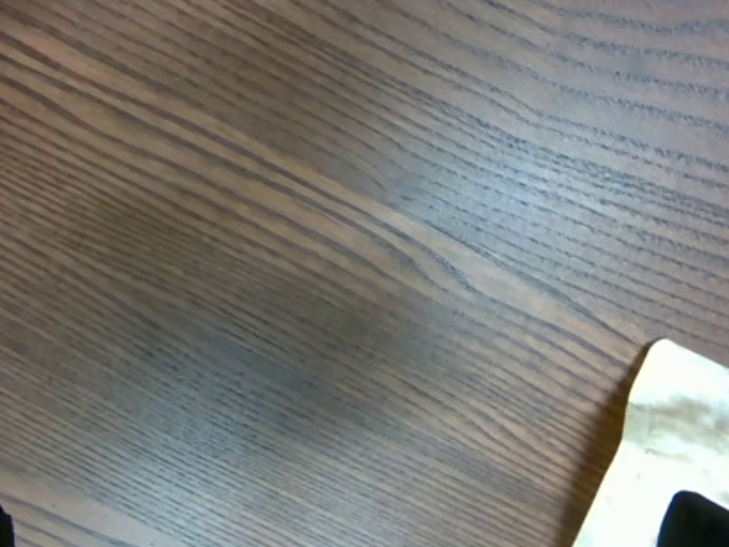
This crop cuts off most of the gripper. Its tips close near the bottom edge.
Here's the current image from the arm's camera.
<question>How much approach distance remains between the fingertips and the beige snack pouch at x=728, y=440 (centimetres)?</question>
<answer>11.0 cm</answer>
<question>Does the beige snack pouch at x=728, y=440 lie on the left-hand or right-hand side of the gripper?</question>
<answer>right</answer>
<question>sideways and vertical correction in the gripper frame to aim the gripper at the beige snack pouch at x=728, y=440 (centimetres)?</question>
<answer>right by 16.1 cm, down by 6.7 cm</answer>
